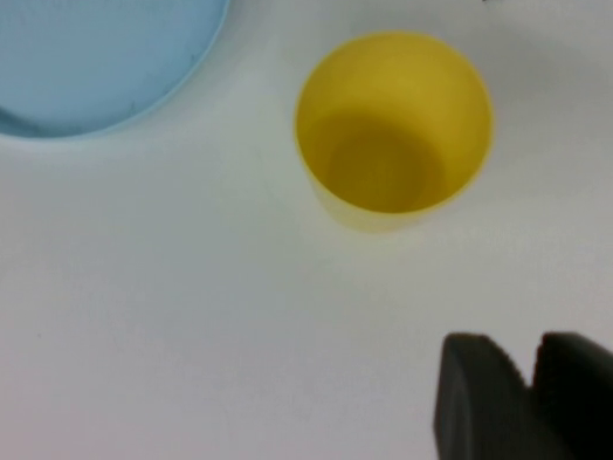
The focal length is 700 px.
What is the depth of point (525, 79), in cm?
37.8
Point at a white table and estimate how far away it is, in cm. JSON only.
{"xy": [98, 295], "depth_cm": 37.4}
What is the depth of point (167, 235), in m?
0.377
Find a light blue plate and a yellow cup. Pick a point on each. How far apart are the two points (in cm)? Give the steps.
Light blue plate: pixel (63, 9), depth: about 41.4 cm
Yellow cup: pixel (393, 126), depth: about 35.9 cm
Difference across the image: about 19.4 cm
Depth difference = 41.4 - 35.9 = 5.5 cm
Distance = sqrt(difference across the image^2 + depth difference^2) = sqrt(19.4^2 + 5.5^2) = 20.2 cm
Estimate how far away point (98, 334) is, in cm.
36.9
